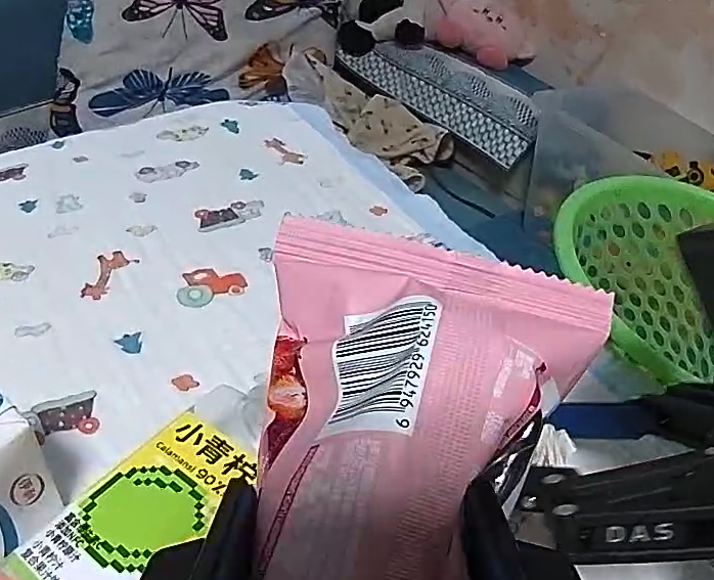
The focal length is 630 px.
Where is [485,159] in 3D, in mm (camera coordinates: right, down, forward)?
(244, -252, 1173)

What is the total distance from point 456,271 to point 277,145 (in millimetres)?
440

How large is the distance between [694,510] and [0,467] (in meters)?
0.24

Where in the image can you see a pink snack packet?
[408,420]

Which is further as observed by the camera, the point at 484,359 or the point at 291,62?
the point at 291,62

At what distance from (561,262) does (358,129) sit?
83.0 cm

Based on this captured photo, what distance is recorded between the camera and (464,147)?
3.941ft

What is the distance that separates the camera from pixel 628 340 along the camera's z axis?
1.186 feet

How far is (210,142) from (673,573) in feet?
1.61

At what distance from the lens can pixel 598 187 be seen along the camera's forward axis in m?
0.50

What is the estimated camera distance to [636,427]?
27.8 cm

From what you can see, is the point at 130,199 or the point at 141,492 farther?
the point at 130,199

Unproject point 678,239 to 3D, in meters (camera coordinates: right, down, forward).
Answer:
(0.099, -0.017, 0.177)

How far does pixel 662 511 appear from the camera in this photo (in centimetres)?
16.9

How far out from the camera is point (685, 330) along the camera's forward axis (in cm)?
58.3

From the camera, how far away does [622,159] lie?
33.93 inches

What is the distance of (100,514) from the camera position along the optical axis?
206 mm

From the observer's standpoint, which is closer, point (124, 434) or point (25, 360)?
point (124, 434)
